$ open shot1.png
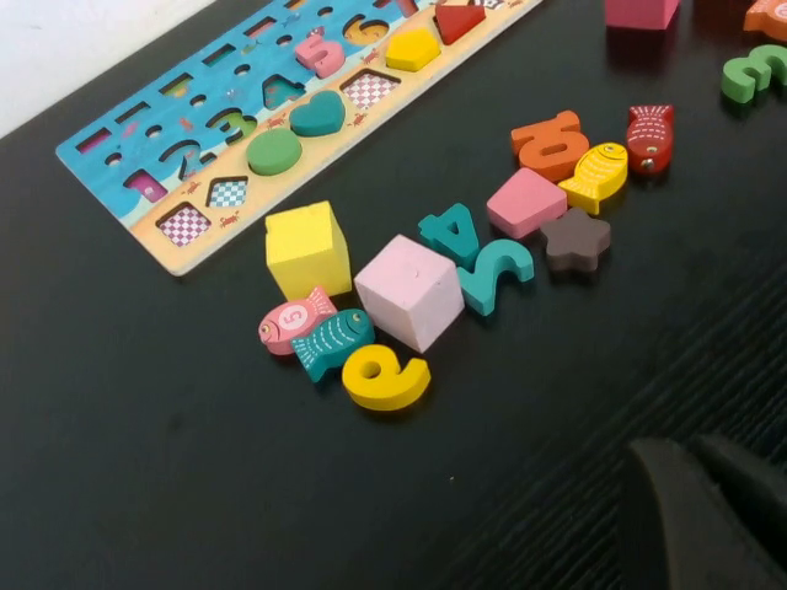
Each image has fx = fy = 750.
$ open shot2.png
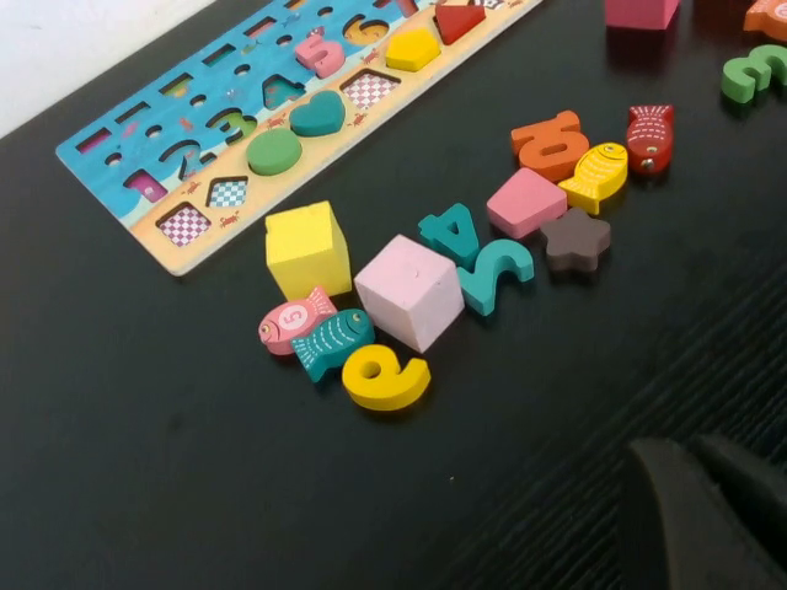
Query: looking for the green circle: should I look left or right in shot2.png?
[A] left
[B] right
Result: A
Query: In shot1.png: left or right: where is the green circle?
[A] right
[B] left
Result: B
